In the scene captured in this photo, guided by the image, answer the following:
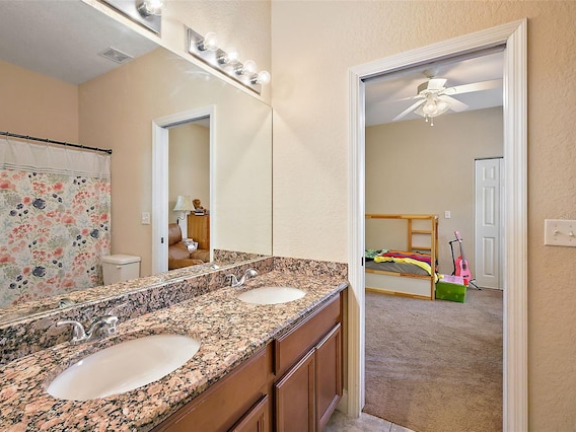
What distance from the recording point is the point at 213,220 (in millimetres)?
1729

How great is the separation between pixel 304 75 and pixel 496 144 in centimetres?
393

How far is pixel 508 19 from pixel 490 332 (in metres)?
2.73

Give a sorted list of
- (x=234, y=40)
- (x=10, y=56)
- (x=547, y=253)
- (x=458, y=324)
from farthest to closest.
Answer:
(x=458, y=324)
(x=234, y=40)
(x=547, y=253)
(x=10, y=56)

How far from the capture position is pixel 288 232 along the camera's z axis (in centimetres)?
196

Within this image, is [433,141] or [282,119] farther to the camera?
[433,141]

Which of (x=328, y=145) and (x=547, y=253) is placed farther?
(x=328, y=145)

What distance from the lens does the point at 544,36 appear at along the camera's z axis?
134cm

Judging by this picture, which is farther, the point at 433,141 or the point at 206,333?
the point at 433,141

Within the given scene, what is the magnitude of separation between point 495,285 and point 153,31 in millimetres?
5218

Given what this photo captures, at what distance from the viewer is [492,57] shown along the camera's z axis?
2786 millimetres

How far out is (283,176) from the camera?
1976mm

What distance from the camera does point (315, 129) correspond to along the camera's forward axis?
1.84 m

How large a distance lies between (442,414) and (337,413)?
2.04 feet

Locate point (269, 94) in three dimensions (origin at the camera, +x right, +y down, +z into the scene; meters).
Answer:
(-0.14, -0.85, 2.01)

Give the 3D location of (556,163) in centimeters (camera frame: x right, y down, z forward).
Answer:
(116, -23, 132)

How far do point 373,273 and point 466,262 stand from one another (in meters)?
1.44

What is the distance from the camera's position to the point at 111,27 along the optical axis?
1.11 m

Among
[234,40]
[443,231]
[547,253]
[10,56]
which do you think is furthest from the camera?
[443,231]

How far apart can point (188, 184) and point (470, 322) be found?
3.23 metres

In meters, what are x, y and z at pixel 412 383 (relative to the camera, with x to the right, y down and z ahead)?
(0.86, 1.17, 2.06)

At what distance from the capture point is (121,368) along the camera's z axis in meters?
0.88

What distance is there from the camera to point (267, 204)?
2.02 metres
